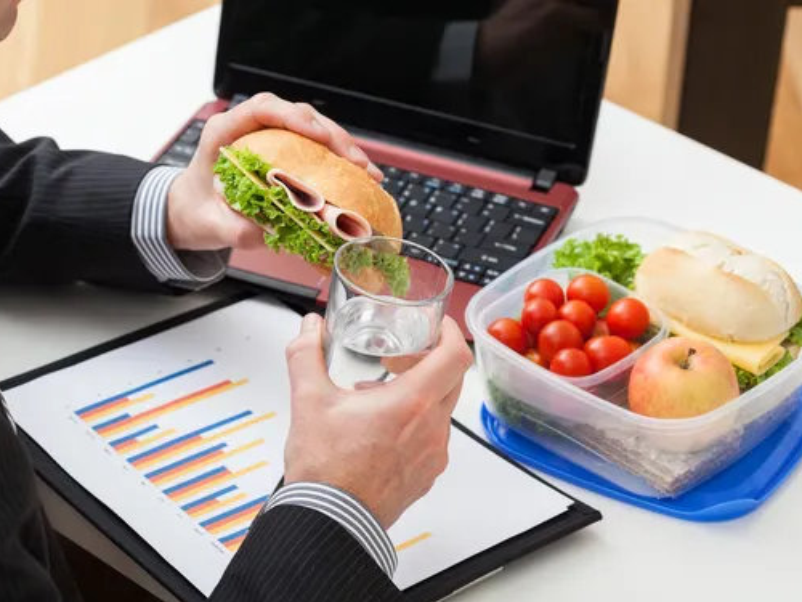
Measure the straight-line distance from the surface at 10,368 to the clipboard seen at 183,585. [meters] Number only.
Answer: 0.24
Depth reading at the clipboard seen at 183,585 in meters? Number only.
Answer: 1.18
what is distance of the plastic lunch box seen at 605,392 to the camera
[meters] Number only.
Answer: 1.31
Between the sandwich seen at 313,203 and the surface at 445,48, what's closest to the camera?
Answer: sandwich seen at 313,203
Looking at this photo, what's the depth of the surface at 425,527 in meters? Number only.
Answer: 1.24
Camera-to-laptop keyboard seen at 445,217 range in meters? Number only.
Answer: 1.49
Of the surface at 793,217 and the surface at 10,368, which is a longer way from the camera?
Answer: surface at 793,217
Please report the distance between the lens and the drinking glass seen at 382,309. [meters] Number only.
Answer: 1.18
